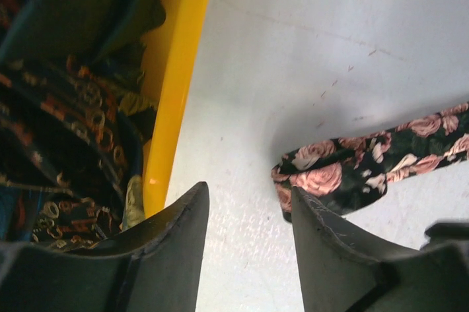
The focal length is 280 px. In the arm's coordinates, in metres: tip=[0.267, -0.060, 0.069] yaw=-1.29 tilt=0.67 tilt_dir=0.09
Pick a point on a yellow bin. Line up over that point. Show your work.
Yellow bin: pixel (172, 41)
Going straight down, the gripper lands at: (235, 164)
Offset right in the image ≈ -0.034 m
Offset up in the image ≈ 0.073 m
Image right, in the arm's axes = (cos(yaw), sin(yaw)) = (cos(-1.29), sin(-1.29)) = (0.277, -0.961)
Image up, in the arm's axes = (-sin(yaw), cos(yaw)) = (0.961, 0.277)
Move = offset right × image right + offset up × image up = -0.034 × (0.277, -0.961) + 0.073 × (0.961, 0.277) = (0.061, 0.053) m
New position = tip + move = (0.267, -0.060) + (0.061, 0.053) = (0.328, -0.007) m
Distance to move = √(0.061² + 0.053²) = 0.081 m
Lined up to begin with (within 0.02 m)? 0.081 ≥ 0.02, so no
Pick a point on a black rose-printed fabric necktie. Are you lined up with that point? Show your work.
Black rose-printed fabric necktie: pixel (343, 168)
Going straight down, the gripper lands at: (235, 164)
Offset right in the image ≈ 0.062 m
Offset up in the image ≈ 0.006 m
Image right, in the arm's axes = (cos(yaw), sin(yaw)) = (cos(-1.29), sin(-1.29)) = (0.277, -0.961)
Image up, in the arm's axes = (-sin(yaw), cos(yaw)) = (0.961, 0.277)
Move = offset right × image right + offset up × image up = 0.062 × (0.277, -0.961) + 0.006 × (0.961, 0.277) = (0.023, -0.058) m
New position = tip + move = (0.267, -0.060) + (0.023, -0.058) = (0.290, -0.118) m
Distance to move = √(0.023² + (-0.058)²) = 0.062 m
Lined up (within 0.02 m)? 0.062 ≥ 0.02, so no
